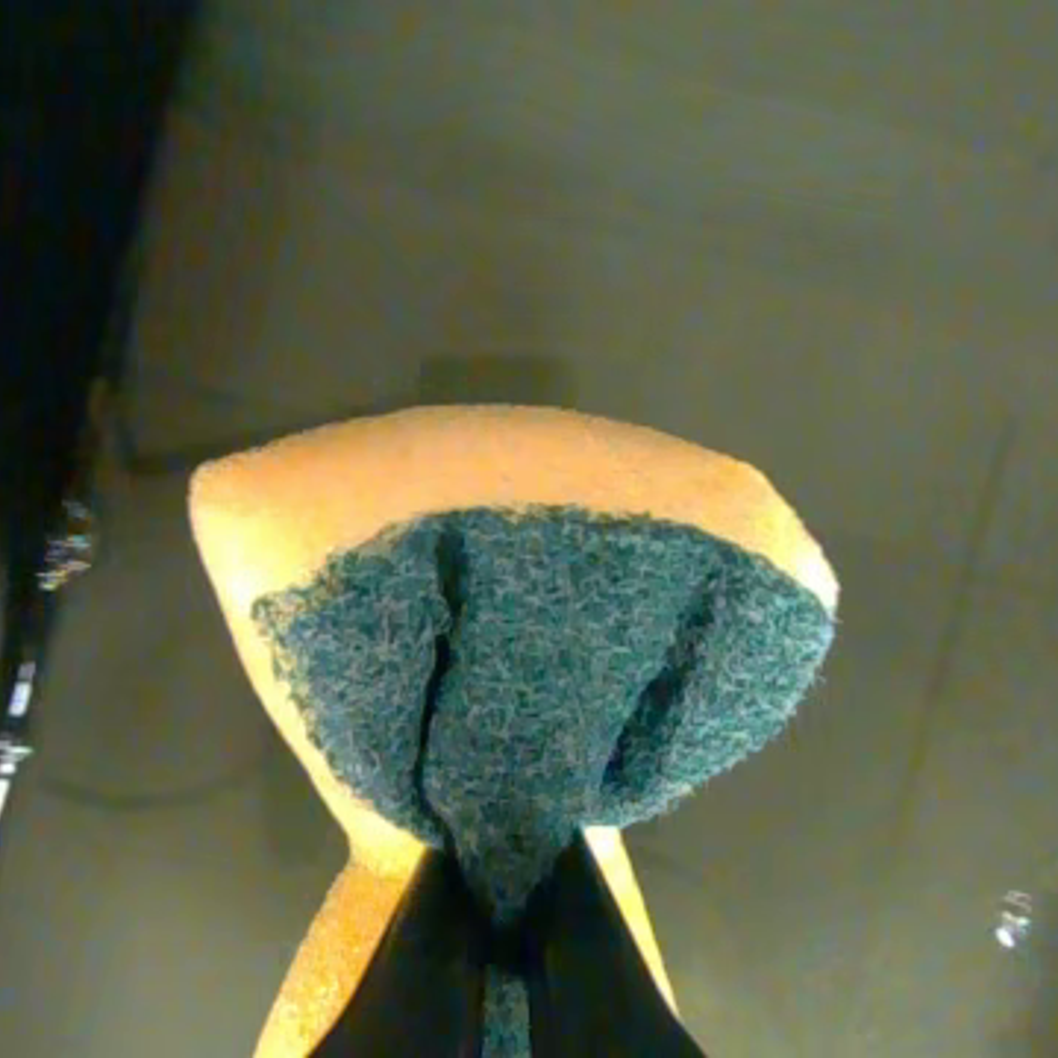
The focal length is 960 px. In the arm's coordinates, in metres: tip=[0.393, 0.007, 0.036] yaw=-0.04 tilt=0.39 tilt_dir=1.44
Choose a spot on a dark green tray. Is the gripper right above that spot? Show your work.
Dark green tray: pixel (985, 442)
Where the gripper would land: (499, 745)
Offset right in the image ≈ 0.068 m
Offset up in the image ≈ 0.044 m
Image right, in the arm's axes = (cos(yaw), sin(yaw)) = (cos(-0.04), sin(-0.04)) = (0.999, -0.040)
Image up, in the arm's axes = (-sin(yaw), cos(yaw)) = (0.040, 0.999)
Move = offset right * image right + offset up * image up = 0.068 * (0.999, -0.040) + 0.044 * (0.040, 0.999) = (0.070, 0.041) m
Goal = tip + move = (0.393, 0.007) + (0.070, 0.041) = (0.463, 0.048) m
Length of the move = sqrt(0.070^2 + 0.041^2) = 0.081 m
Lined up (within 0.02 m)? 0.081 >= 0.02, so no
